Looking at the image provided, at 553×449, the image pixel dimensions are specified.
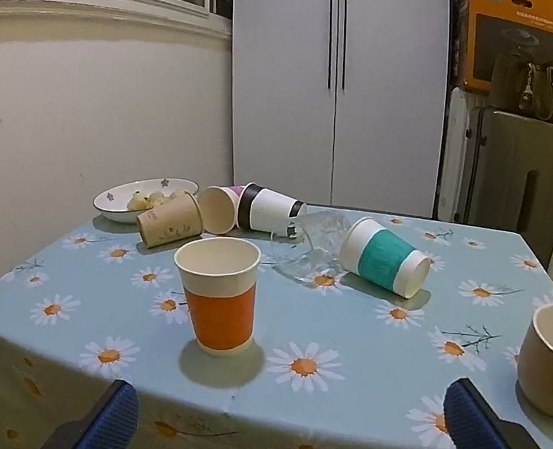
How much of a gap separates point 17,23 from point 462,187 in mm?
1556

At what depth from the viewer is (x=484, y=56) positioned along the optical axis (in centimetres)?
118.9

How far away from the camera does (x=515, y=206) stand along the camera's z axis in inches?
44.48

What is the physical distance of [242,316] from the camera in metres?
0.315

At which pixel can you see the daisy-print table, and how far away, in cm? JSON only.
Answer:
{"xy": [232, 414], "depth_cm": 26.2}

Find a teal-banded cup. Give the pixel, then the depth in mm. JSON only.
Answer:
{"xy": [384, 259], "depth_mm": 409}

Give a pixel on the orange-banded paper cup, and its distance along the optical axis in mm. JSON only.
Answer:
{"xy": [222, 302], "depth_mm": 299}

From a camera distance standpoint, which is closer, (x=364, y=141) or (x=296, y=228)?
(x=296, y=228)

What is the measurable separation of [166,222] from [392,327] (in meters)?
0.341

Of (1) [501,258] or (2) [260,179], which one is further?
(2) [260,179]

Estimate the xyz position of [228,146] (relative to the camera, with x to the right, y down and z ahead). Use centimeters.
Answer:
(-24.6, -40.5, 192.6)

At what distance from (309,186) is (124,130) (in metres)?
0.992

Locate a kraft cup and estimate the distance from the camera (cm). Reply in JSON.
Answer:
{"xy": [170, 220], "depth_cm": 53.5}

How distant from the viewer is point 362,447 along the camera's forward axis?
0.234 metres

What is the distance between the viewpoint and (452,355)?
1.040 feet

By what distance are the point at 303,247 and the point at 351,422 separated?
31.4 centimetres

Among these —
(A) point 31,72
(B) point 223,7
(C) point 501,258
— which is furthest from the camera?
(B) point 223,7

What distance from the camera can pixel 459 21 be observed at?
133.5 centimetres

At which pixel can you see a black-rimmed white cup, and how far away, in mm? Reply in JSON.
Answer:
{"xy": [269, 209], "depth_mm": 560}

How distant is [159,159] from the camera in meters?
1.341

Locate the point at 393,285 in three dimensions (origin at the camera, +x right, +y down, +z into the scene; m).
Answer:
(0.131, 0.066, 0.405)

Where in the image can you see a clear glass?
[309,243]

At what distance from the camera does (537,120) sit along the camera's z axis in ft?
3.325
